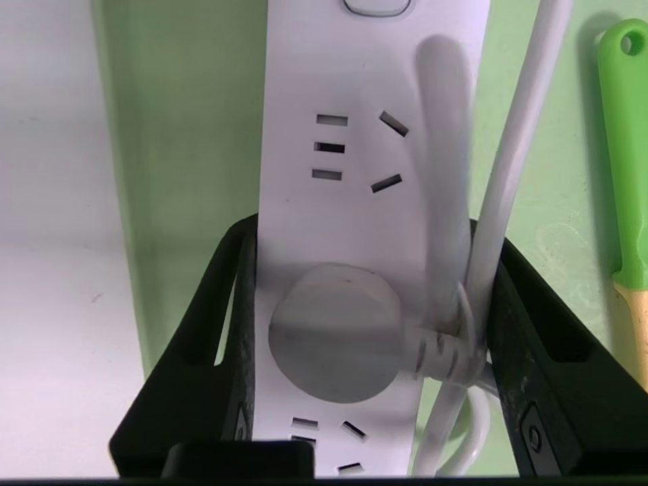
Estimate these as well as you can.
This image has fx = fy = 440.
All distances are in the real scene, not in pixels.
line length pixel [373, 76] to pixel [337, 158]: 2.1 cm
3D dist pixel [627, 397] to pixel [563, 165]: 7.7 cm
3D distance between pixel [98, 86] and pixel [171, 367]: 9.2 cm
